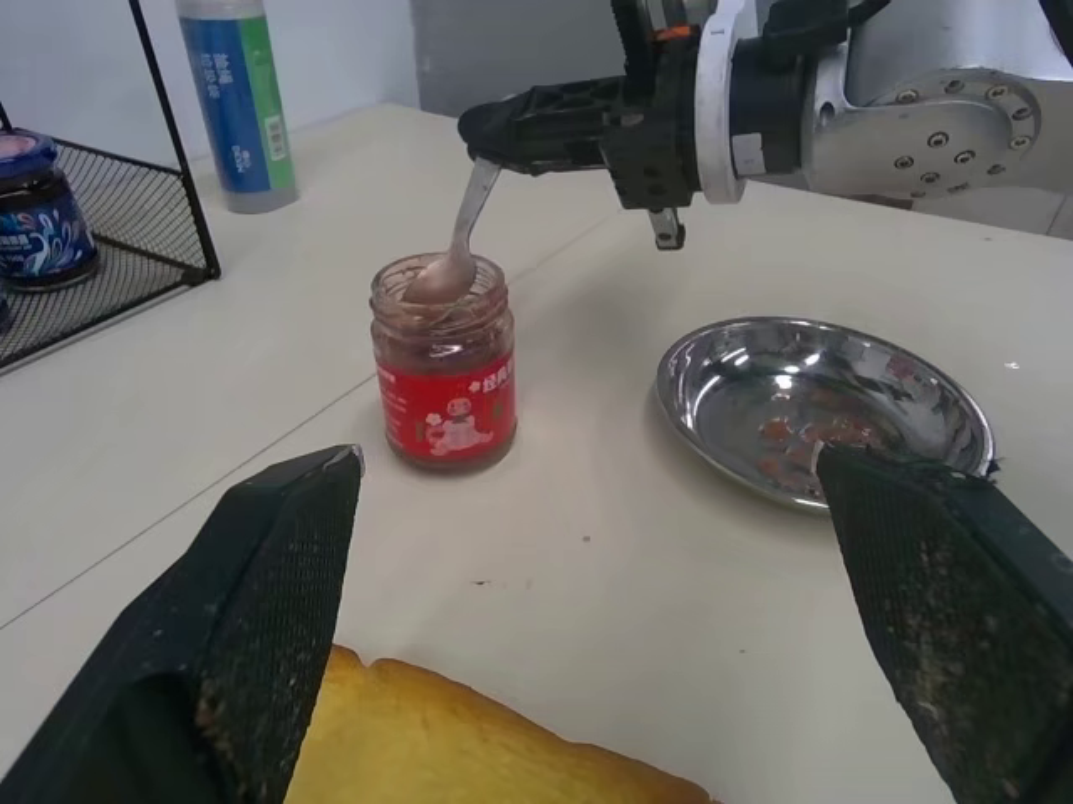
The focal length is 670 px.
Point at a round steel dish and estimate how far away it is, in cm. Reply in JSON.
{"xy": [758, 392], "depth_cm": 32.2}
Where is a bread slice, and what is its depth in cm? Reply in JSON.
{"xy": [399, 736], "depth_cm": 17.3}
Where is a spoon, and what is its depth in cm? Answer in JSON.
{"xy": [445, 280], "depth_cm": 25.5}
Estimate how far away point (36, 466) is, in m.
0.282
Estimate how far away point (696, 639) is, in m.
0.219
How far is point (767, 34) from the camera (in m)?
0.204
